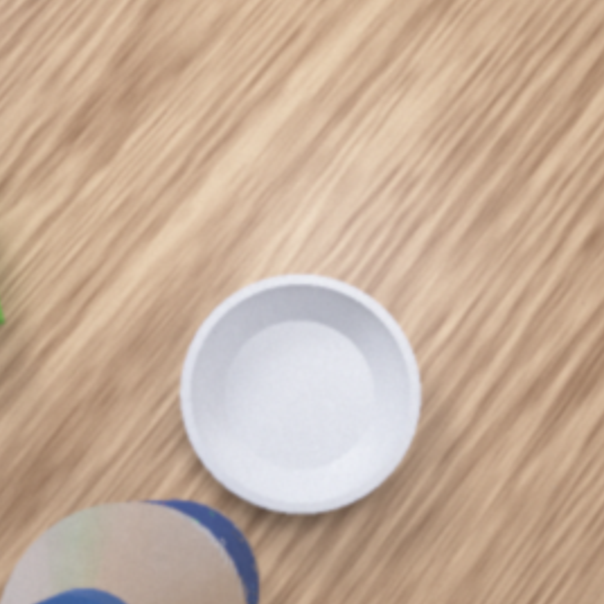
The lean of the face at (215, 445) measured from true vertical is 45 degrees.
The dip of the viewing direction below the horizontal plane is 76 degrees.
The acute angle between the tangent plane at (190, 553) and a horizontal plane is 59 degrees.
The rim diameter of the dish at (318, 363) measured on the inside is 0.089 m.
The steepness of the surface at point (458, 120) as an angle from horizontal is 0 degrees.
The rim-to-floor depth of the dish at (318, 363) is 0.013 m.
